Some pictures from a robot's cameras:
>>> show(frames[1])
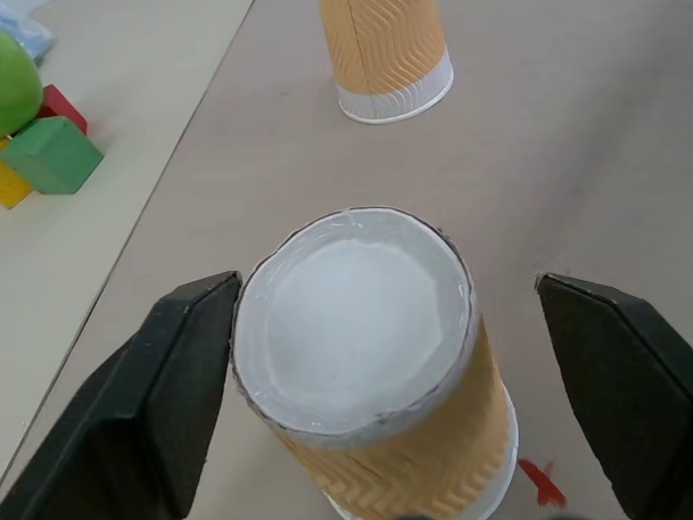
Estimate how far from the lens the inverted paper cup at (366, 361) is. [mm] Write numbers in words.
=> eighty-three millimetres
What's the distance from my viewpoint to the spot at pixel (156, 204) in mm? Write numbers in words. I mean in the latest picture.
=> two hundred eighty-nine millimetres
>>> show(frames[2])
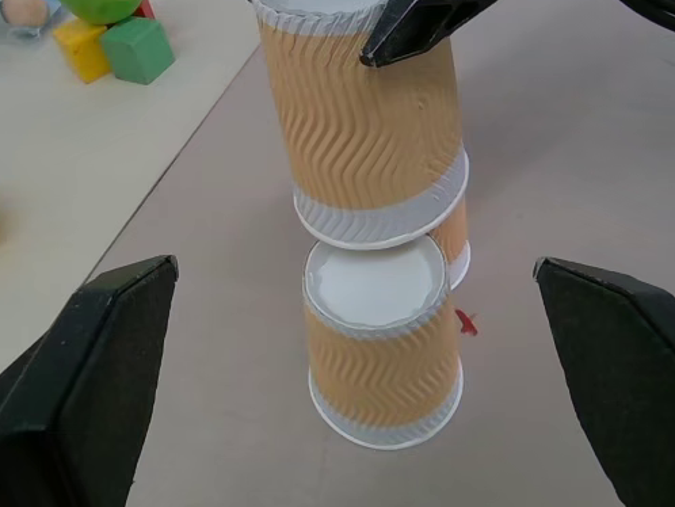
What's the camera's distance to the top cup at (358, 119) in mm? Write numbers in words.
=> one hundred sixty-two millimetres
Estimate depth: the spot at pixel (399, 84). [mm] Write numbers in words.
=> one hundred fifty-eight millimetres
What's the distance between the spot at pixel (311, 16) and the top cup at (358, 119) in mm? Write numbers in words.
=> thirty-four millimetres
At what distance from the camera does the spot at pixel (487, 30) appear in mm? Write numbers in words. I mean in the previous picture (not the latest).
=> two hundred ninety millimetres
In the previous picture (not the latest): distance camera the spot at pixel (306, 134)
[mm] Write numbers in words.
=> two hundred eighty-one millimetres
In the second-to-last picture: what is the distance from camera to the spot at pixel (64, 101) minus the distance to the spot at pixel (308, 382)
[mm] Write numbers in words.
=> two hundred eighty-four millimetres
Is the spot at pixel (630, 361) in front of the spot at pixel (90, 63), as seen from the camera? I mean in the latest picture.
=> yes
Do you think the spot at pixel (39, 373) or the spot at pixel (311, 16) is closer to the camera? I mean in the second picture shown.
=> the spot at pixel (39, 373)
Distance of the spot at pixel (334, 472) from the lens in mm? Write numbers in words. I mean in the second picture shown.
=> two hundred thirty-three millimetres
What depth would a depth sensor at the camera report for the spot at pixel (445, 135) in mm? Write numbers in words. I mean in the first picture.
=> two hundred forty millimetres
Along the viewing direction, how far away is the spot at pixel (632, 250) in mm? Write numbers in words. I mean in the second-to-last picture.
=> one hundred sixty-eight millimetres
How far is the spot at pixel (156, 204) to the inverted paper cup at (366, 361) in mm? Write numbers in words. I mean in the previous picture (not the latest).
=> two hundred forty-seven millimetres
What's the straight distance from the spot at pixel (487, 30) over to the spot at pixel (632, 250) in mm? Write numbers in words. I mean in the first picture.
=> one hundred ninety millimetres
